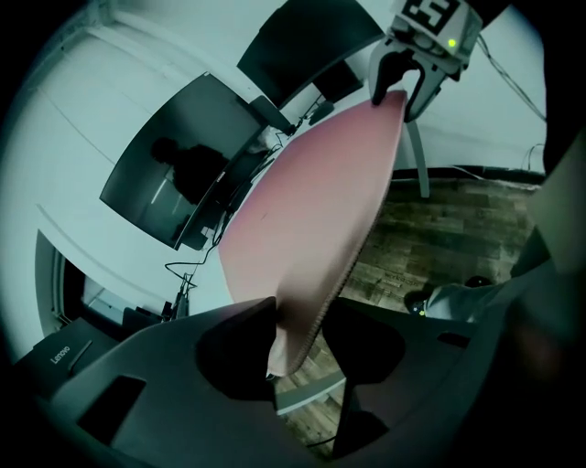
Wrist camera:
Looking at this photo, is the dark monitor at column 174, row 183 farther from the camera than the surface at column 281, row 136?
no
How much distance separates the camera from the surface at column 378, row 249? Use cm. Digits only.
82.0
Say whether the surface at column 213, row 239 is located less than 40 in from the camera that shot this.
yes
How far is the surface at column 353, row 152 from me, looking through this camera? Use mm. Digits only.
137
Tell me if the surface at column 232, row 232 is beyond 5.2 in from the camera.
yes
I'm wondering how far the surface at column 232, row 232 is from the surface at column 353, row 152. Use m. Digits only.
0.307
